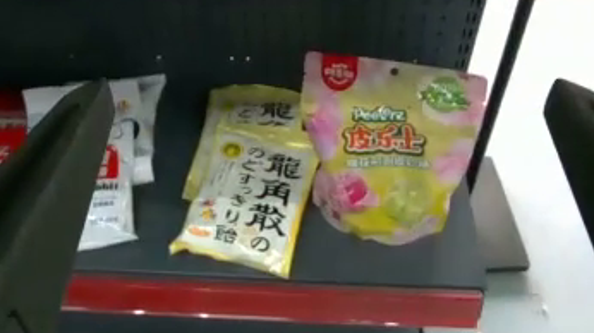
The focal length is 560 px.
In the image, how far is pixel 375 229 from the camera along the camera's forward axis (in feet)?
2.04

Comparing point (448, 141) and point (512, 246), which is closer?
point (448, 141)

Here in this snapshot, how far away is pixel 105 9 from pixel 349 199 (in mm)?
392

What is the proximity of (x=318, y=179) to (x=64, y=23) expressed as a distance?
0.39 metres

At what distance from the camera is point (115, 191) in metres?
0.64

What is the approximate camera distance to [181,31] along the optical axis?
722 mm

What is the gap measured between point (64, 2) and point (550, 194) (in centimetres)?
111.8

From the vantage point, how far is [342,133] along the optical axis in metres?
0.56

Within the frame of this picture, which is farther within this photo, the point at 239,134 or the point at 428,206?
the point at 239,134

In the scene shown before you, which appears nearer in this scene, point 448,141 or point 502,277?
point 448,141

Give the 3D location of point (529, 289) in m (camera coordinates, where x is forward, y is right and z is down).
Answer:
(1.187, 0.473, 0.248)

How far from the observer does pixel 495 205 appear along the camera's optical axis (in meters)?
1.25

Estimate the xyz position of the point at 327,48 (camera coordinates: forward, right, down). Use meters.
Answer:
(0.734, 0.040, -0.154)

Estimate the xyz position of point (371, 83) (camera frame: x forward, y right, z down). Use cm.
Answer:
(53.7, 7.1, -7.9)

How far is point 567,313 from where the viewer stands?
3.805 ft

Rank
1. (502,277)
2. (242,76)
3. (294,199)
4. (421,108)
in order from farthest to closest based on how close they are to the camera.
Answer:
(502,277), (242,76), (294,199), (421,108)

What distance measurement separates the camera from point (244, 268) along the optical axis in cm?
60.9

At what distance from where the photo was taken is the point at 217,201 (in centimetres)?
63.8

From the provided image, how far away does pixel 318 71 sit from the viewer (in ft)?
1.80

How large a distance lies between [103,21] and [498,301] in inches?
36.17

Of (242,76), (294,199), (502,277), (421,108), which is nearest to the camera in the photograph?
(421,108)

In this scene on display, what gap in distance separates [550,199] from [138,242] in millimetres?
1023

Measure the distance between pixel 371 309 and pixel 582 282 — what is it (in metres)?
0.78
